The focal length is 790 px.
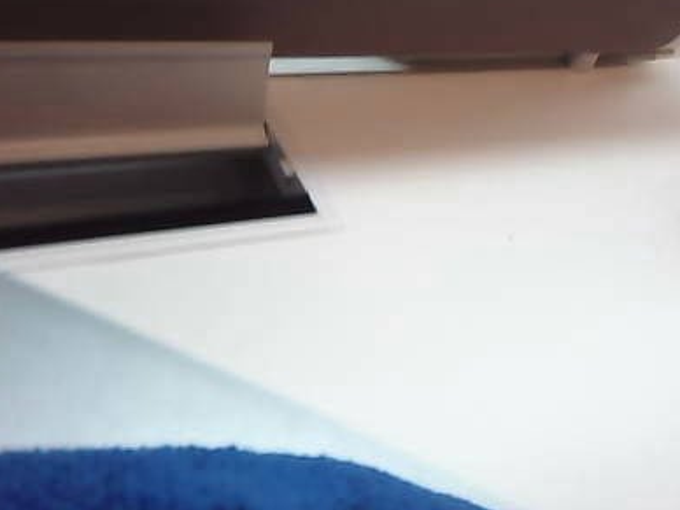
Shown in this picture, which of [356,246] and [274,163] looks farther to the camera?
[274,163]

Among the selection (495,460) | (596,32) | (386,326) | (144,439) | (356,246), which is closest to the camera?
(144,439)

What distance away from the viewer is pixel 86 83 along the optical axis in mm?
468

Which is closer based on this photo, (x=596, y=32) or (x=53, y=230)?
(x=53, y=230)

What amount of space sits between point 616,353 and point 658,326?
45 millimetres

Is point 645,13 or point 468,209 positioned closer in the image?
point 468,209

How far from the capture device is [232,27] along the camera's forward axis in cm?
51.3

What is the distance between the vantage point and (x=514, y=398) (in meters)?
0.408

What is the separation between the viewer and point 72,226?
43.3 centimetres

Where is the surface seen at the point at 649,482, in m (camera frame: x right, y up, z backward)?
(0.154, -0.113, -0.388)

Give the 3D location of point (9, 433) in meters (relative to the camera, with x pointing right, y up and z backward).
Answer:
(-0.125, -0.068, -0.313)

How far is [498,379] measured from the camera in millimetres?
416

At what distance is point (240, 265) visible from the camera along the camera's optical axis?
0.437 meters

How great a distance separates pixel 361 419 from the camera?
379 mm

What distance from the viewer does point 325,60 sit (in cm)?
61.6

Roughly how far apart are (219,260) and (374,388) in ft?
0.367

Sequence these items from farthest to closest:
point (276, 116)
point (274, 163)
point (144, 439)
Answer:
point (276, 116), point (274, 163), point (144, 439)

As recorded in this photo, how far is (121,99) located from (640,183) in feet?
1.228

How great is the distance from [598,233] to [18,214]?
358mm

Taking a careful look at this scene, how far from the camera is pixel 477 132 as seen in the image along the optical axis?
590 mm

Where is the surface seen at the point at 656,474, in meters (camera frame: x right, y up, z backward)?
(0.159, -0.110, -0.392)

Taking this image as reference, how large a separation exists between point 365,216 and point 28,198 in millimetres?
189

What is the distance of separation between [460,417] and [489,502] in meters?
0.048
